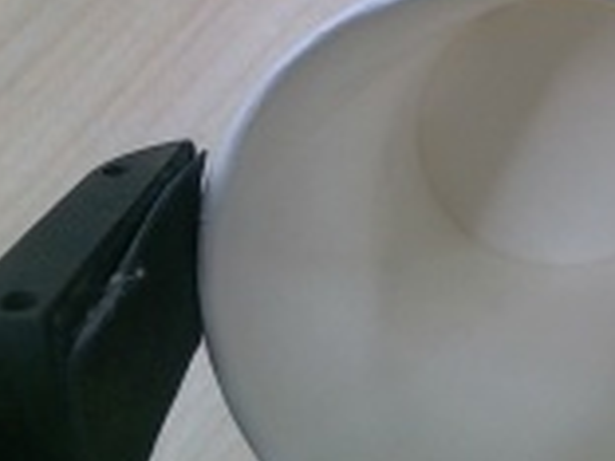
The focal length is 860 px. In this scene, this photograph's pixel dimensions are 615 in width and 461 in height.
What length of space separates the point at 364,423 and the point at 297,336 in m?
0.012

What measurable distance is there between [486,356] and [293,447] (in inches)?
1.10

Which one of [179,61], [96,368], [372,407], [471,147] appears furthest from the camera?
[179,61]

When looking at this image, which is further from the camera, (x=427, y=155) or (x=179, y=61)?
(x=179, y=61)

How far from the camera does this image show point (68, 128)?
0.631 feet

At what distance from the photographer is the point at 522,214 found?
0.127 metres

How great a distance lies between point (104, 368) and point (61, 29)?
13.8cm

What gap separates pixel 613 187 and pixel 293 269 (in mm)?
52

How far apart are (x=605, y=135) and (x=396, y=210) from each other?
0.033 m

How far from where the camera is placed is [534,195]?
126 mm

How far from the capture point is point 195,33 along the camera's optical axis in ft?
0.617

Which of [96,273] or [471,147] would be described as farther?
[471,147]

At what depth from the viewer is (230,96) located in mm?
186

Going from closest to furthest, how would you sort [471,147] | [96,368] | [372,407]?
[96,368]
[372,407]
[471,147]

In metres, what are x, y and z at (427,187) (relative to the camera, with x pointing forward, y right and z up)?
(0.128, 0.018, 0.007)

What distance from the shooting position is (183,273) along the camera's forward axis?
0.090m

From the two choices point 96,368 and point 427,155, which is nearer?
point 96,368

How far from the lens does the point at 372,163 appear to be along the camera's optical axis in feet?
0.382

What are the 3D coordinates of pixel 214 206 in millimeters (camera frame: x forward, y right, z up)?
(91, -9, 3)

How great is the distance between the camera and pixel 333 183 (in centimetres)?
10.6

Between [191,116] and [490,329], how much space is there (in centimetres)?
9.7

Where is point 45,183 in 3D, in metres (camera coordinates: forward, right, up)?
(0.192, -0.056, 0.011)

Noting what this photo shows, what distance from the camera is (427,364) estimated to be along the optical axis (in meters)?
0.104
